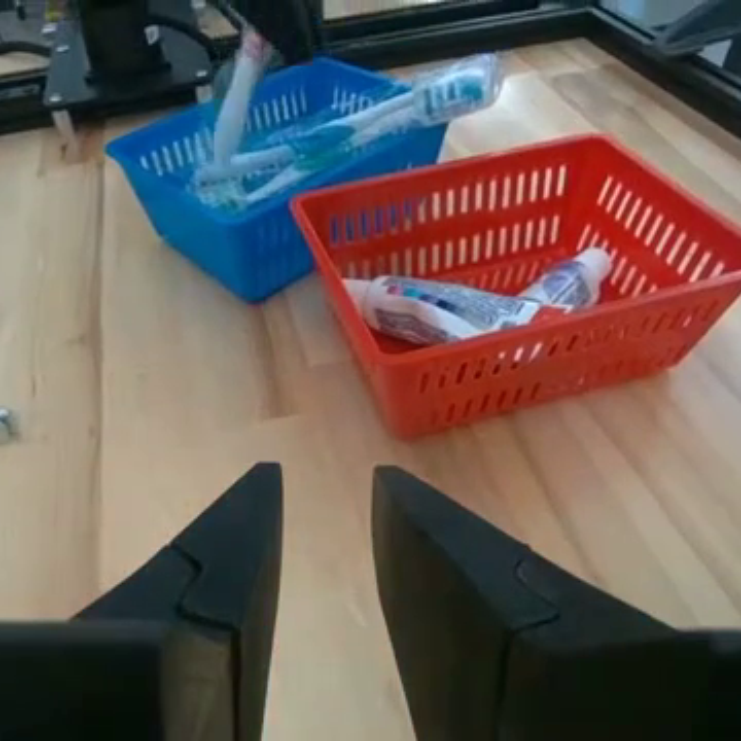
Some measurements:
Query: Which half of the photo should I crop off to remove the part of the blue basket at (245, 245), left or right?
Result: Left.
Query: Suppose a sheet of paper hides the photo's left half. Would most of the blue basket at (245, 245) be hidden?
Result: Yes.
